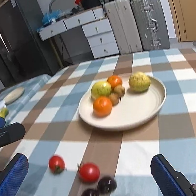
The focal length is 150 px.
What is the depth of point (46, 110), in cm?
51.5
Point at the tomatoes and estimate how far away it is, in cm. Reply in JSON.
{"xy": [88, 172], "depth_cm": 23.3}
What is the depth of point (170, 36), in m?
2.119
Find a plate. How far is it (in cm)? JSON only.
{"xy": [141, 108], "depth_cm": 34.6}
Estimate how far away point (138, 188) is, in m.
0.208
